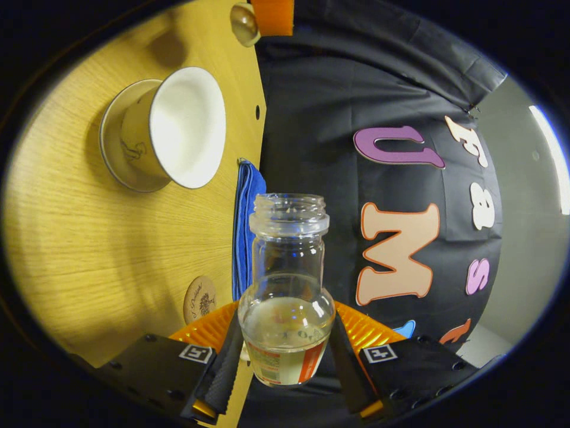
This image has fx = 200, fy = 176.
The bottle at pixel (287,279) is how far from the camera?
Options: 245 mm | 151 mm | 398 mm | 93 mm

93 mm

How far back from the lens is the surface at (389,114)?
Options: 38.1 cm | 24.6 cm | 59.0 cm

59.0 cm

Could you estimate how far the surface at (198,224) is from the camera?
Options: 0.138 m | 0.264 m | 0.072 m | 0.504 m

0.264 m

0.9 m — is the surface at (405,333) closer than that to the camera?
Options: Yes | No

Yes

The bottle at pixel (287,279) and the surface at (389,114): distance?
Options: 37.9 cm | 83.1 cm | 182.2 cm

83.1 cm

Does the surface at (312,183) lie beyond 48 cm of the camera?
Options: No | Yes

Yes

